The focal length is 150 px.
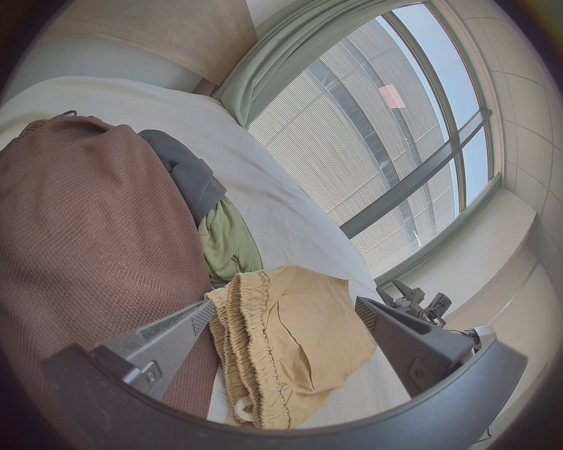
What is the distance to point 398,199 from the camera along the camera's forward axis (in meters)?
1.159

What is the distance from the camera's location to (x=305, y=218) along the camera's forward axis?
0.583m

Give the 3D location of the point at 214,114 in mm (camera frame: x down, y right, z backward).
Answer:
(-425, -253, -468)

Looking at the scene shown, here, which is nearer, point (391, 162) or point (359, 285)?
point (359, 285)

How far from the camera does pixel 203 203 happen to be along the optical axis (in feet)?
0.527

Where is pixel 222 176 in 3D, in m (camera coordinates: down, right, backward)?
(-0.100, -0.118, -0.285)

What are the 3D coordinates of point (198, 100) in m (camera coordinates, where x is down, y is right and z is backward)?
(-0.478, -0.312, -0.426)

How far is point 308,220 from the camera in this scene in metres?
0.598

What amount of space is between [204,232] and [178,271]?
2.07 inches

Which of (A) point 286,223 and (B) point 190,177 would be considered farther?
(A) point 286,223

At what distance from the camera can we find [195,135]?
276mm

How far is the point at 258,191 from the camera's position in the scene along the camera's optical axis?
15.02 inches

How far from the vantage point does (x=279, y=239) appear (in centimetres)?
33.8

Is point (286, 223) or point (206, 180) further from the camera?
point (286, 223)

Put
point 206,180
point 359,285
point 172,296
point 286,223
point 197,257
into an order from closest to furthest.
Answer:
1. point 172,296
2. point 197,257
3. point 206,180
4. point 286,223
5. point 359,285

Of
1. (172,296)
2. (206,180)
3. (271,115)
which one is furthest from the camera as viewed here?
(271,115)

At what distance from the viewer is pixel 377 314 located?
6.5 centimetres

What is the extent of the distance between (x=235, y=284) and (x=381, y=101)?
1465 millimetres

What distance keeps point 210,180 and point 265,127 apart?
100.8 cm

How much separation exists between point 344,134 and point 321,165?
11.71 inches

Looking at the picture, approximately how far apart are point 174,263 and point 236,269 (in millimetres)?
74

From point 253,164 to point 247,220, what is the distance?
0.274m

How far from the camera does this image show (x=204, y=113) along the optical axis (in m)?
0.387
